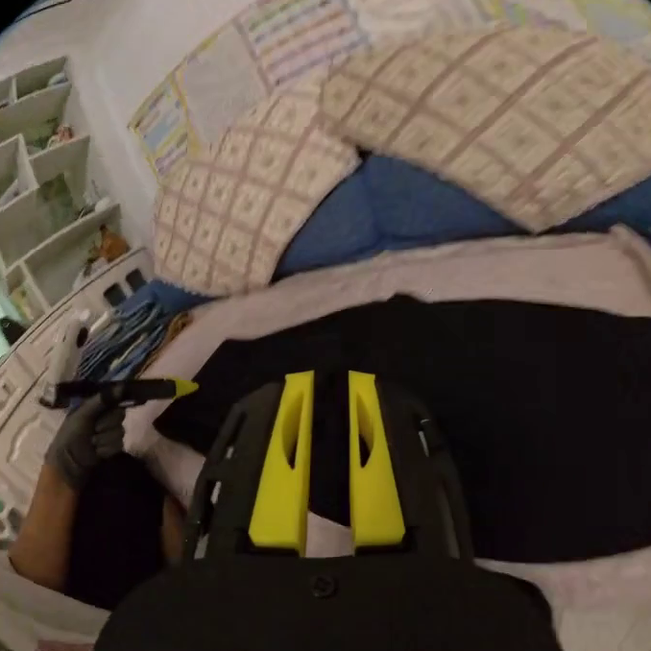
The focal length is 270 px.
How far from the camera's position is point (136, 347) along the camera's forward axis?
0.810 m

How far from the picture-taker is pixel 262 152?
77.3 cm

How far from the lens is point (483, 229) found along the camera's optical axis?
0.571m

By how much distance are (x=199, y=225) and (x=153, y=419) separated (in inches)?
30.24

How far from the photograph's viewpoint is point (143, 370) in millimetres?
771

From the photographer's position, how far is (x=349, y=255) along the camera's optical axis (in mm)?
772

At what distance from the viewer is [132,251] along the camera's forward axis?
4.941ft

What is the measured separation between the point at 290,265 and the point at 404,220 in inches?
14.32

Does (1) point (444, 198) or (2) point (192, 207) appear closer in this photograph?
(1) point (444, 198)

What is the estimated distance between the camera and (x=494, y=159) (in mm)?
480

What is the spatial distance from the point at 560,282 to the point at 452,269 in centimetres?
21.5

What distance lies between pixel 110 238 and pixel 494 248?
2082 millimetres

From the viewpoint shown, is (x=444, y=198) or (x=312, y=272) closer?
(x=444, y=198)

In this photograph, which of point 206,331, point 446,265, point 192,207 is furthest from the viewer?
point 192,207

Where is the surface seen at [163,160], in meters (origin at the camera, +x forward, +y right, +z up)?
(1.381, -0.996, 1.068)

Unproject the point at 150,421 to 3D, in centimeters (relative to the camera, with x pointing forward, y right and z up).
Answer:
(46.3, -36.2, -17.8)

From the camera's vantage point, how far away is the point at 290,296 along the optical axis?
727 millimetres

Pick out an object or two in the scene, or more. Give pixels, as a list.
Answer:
- pants (532,412)
